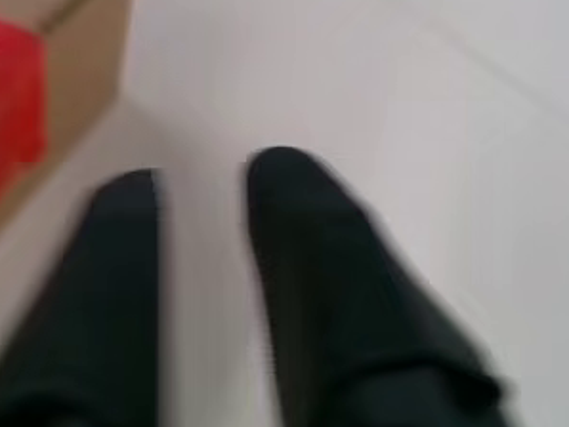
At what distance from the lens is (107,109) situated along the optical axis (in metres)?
0.245

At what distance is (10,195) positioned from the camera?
0.651ft

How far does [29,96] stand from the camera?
0.184m

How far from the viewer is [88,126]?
23.3cm
